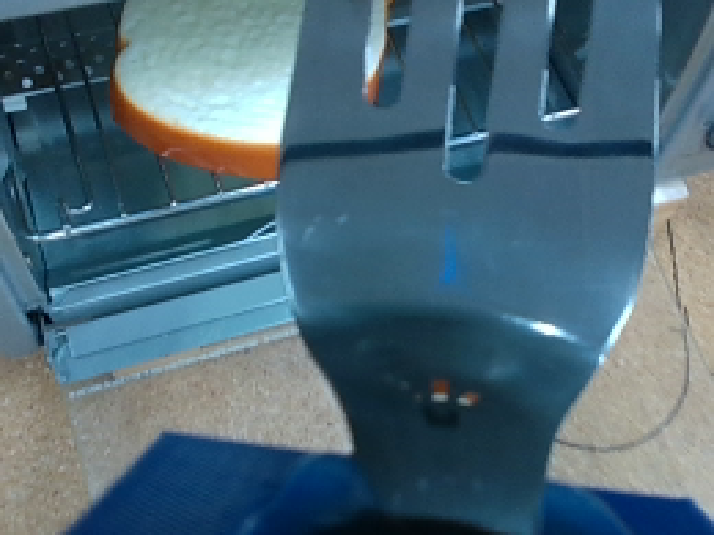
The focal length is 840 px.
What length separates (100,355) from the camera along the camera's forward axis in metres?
0.35

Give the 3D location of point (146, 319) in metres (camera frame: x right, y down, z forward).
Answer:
(-0.089, 0.022, 0.358)

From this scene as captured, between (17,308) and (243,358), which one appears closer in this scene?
(17,308)

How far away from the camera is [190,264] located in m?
0.36

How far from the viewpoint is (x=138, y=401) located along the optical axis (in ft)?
1.36

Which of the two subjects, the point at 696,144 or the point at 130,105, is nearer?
the point at 130,105

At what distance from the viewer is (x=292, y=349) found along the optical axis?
1.432ft

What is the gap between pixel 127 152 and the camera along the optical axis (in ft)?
1.10

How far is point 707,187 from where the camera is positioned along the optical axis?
1.685 ft

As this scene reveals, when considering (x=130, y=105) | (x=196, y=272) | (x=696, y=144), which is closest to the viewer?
(x=130, y=105)

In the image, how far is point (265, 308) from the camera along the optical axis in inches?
14.60

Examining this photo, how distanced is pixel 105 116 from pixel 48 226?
54 millimetres

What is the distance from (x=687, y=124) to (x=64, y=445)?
32.6cm

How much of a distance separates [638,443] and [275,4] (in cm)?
28.4

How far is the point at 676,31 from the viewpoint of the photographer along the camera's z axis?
35.8cm

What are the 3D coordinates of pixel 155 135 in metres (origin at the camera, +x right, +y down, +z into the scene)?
(-0.074, -0.048, 0.311)

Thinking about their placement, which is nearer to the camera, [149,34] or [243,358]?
[149,34]

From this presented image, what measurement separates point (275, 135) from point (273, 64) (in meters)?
0.03

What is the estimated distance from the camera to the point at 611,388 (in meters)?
0.45

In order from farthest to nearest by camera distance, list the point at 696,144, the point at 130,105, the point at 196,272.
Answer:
the point at 696,144 → the point at 196,272 → the point at 130,105

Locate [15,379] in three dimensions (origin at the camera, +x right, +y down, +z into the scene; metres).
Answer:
(-0.167, 0.055, 0.414)

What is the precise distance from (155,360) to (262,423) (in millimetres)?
80

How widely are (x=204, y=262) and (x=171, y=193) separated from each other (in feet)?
0.15
